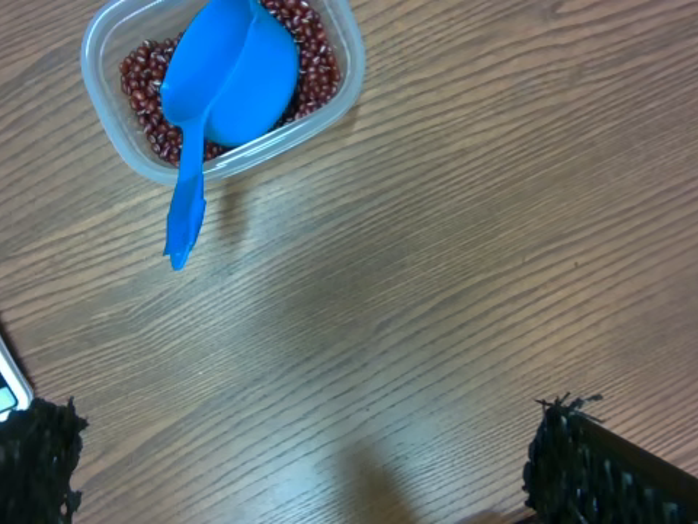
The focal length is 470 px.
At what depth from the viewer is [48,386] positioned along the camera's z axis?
1.115 feet

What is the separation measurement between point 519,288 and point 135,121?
1.006 ft

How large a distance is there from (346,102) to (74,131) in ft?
0.667

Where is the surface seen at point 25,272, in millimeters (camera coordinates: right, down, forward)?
(-241, 8, 331)

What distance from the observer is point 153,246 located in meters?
0.342

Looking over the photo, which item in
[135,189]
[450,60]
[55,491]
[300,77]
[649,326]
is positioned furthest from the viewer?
[649,326]

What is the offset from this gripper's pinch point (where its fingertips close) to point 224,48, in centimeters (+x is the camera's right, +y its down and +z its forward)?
(-6.0, -15.1, 15.8)

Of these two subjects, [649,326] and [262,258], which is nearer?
[262,258]

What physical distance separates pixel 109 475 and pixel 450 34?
427 mm

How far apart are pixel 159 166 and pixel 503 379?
0.304 m

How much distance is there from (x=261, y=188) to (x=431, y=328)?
0.170 meters

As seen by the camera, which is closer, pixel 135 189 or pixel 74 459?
pixel 74 459

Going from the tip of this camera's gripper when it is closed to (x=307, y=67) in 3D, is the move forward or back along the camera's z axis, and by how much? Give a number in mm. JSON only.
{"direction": "forward", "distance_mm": 213}

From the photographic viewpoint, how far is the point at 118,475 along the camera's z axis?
1.158ft

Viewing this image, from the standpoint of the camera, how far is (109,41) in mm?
268

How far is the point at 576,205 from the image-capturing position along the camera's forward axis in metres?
0.385

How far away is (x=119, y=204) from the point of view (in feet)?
1.104

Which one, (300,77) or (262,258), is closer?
(300,77)

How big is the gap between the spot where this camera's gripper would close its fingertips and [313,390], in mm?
282

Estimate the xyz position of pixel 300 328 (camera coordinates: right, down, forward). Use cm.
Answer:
(-3.8, 5.1, 36.3)

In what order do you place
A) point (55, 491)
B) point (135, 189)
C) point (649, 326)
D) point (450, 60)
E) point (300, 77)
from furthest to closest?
point (649, 326) > point (450, 60) > point (135, 189) > point (300, 77) > point (55, 491)

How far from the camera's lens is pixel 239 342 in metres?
0.357

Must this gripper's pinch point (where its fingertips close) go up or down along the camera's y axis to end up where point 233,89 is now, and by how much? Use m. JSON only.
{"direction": "up", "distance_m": 0.129}

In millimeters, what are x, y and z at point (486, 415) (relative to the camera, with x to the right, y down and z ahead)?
(110, 123, 389)

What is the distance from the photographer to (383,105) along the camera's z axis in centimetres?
35.7

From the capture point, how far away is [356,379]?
37.2 cm

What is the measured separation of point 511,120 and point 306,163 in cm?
16.1
